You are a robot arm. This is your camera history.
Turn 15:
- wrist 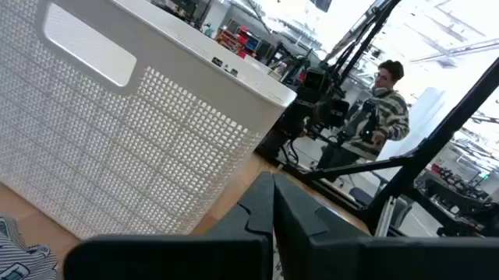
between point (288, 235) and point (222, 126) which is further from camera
point (222, 126)
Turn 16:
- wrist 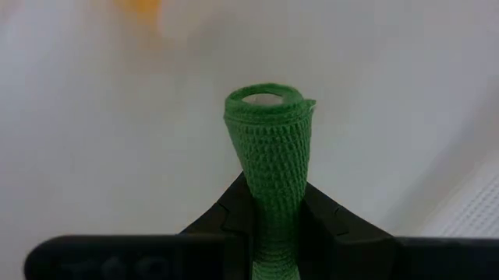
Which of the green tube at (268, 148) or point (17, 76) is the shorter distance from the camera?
green tube at (268, 148)
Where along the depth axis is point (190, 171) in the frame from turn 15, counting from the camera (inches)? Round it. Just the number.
8
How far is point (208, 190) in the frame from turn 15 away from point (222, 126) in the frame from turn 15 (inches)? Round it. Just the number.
2
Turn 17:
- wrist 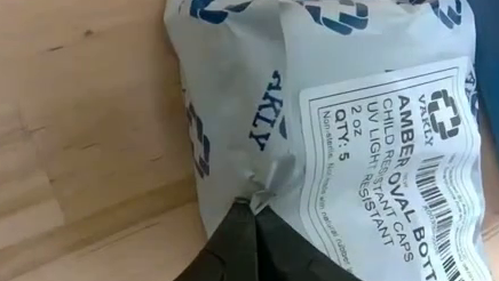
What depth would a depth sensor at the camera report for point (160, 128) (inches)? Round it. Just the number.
5
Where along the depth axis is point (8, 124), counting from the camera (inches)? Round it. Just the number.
4
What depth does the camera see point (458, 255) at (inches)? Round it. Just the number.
5
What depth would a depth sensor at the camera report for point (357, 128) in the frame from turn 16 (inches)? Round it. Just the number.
6
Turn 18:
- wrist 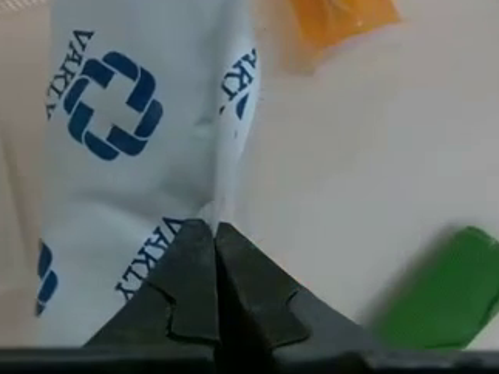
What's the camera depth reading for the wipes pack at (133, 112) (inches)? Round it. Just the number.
4
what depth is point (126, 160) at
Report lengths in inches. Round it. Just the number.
4
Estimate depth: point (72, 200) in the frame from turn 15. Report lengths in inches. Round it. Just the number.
9
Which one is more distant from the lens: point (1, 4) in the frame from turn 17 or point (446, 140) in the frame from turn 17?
point (446, 140) in the frame from turn 17
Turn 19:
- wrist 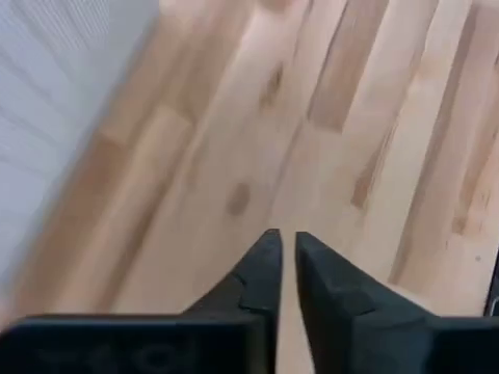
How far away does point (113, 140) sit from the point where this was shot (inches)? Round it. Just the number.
13
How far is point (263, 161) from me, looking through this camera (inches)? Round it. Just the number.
13
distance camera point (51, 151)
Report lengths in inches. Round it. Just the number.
11
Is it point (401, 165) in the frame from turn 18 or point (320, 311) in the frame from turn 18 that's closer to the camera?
point (320, 311) in the frame from turn 18
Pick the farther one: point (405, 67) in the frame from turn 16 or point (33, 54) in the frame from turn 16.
point (405, 67) in the frame from turn 16
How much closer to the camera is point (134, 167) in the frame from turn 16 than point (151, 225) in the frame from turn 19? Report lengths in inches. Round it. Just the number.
7
